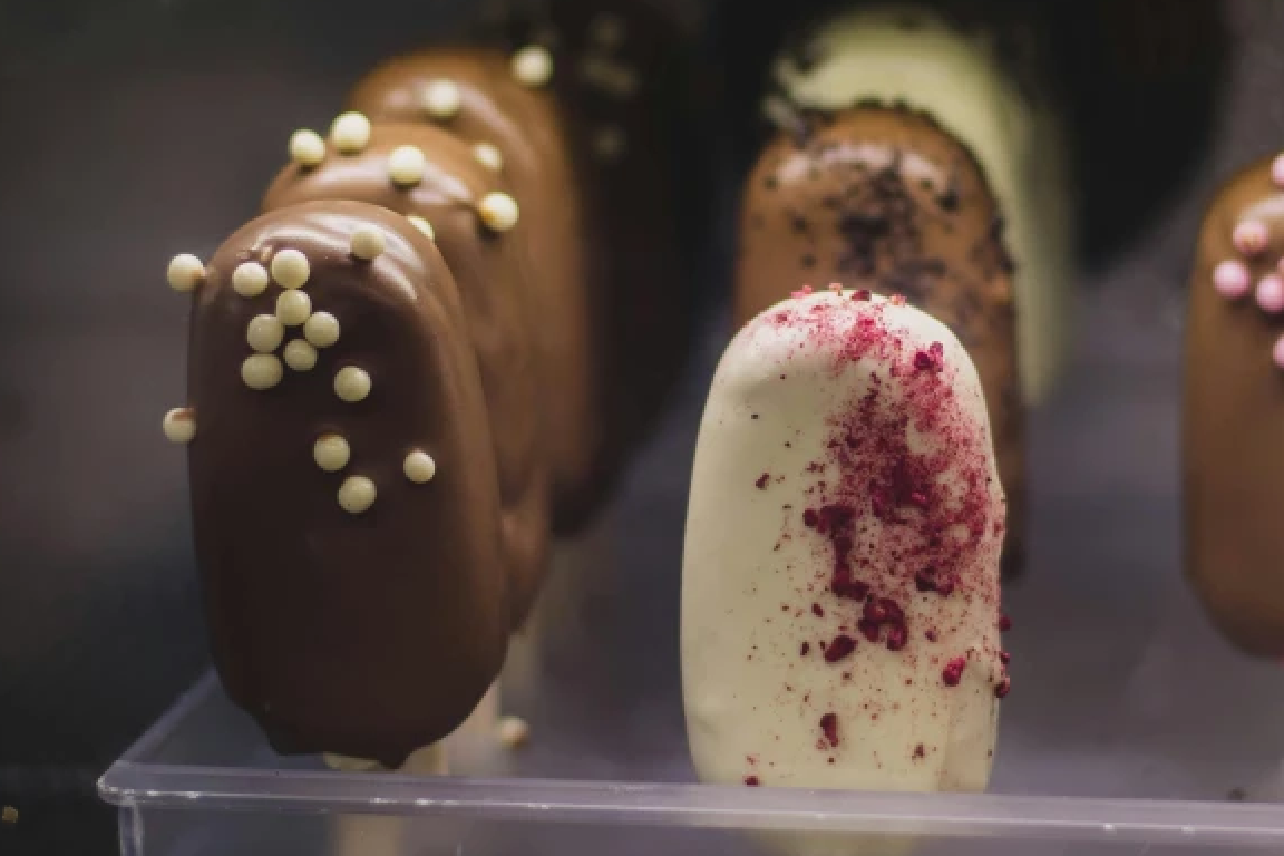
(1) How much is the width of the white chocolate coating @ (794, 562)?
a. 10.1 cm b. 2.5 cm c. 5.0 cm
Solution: c
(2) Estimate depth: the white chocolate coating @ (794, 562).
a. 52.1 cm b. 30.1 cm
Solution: a
